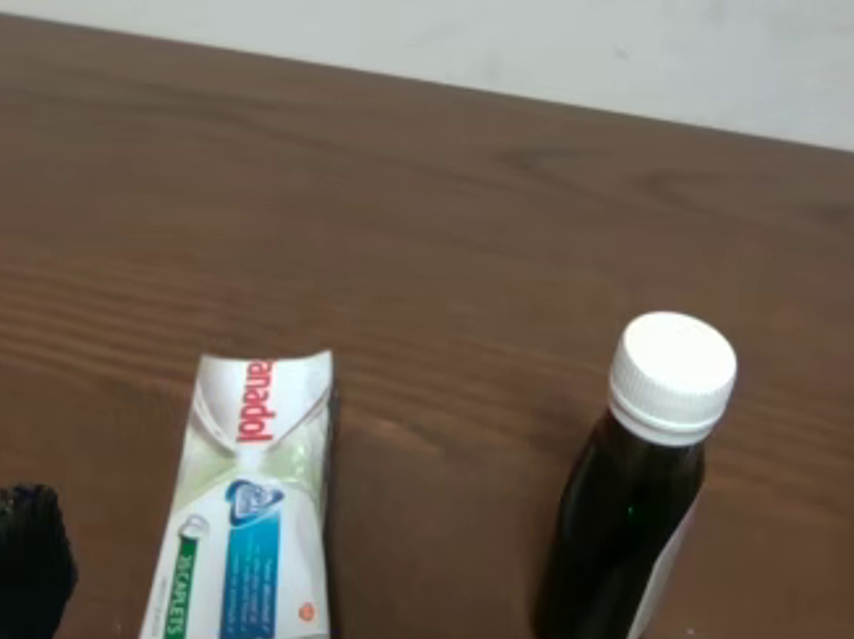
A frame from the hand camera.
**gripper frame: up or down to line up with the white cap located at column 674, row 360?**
down

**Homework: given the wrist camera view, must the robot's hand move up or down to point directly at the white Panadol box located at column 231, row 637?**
down

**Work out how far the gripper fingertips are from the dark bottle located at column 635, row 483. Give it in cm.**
13.8

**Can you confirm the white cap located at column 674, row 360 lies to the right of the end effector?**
yes

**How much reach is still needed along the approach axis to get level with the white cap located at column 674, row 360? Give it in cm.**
10.6

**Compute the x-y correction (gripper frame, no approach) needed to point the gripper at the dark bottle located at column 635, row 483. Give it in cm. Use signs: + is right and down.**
4.8, 8.5

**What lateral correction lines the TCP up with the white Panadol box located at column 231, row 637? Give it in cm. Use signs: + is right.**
-5.8

